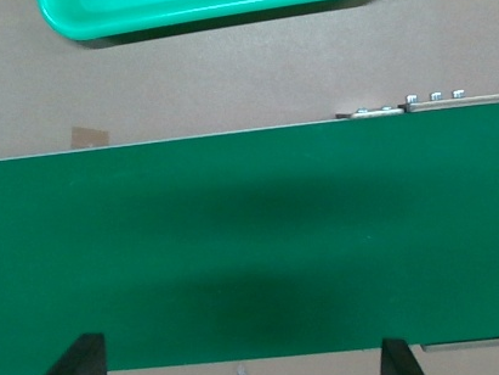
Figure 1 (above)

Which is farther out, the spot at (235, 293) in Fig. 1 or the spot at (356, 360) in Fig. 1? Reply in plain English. It would be the spot at (356, 360) in Fig. 1.
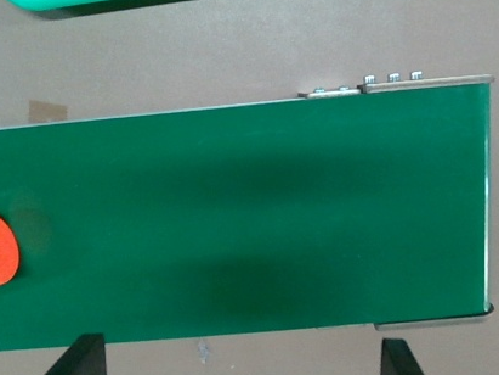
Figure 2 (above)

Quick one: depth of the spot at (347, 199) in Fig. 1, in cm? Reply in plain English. 28.6 cm.
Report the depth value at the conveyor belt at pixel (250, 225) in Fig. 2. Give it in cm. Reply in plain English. 29.5 cm or so.
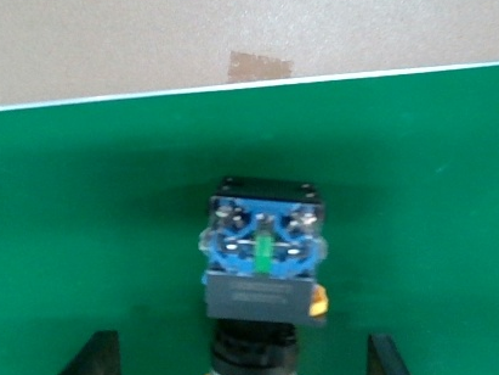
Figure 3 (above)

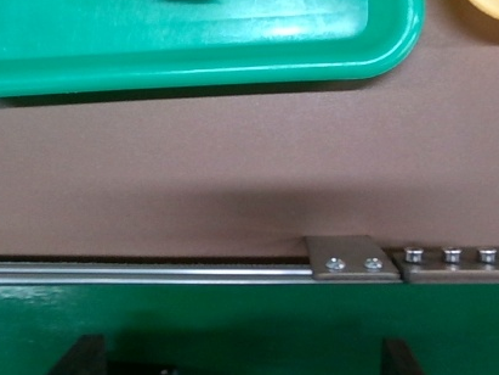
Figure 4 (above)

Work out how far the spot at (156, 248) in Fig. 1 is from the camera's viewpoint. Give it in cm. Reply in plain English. It's roughly 30.2 cm from the lens.
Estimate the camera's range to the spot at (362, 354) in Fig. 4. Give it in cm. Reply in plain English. The depth is 17.8 cm.
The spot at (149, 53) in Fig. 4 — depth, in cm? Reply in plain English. 23.8 cm.
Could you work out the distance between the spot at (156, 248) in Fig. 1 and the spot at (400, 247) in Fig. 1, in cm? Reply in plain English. About 15.3 cm.
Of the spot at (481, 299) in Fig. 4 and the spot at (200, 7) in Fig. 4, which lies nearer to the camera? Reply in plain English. Should be the spot at (481, 299) in Fig. 4.
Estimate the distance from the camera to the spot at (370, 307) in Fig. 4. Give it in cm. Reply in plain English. Somewhere near 17.5 cm.
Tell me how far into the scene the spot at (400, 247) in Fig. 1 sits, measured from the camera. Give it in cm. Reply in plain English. Depth: 28.8 cm.
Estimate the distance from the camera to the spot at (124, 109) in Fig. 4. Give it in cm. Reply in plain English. Somewhere near 24.9 cm.
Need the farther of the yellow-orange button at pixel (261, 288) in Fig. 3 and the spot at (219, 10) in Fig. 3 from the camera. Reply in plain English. The spot at (219, 10) in Fig. 3.
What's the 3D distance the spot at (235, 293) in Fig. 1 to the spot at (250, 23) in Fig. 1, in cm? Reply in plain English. roughly 19.1 cm
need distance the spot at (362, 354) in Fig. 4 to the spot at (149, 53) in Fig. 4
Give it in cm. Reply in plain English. roughly 17.1 cm
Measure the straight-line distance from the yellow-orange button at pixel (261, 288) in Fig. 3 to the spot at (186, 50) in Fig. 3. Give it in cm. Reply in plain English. About 12.4 cm apart.
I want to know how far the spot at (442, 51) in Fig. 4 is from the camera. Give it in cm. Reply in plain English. 22.7 cm or so.
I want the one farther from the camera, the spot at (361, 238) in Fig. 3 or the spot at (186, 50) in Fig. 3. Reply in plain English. The farther one is the spot at (186, 50) in Fig. 3.
